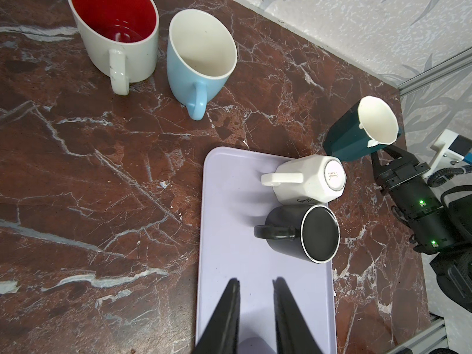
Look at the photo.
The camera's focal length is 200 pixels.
Would shifting the gripper slightly rightward, as seen by the camera, bring it nearer to the white mug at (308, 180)?
Yes.

If the gripper pulled the white mug sideways toward itself, which way would the white mug slide, left or right, from the camera's view?
Left.

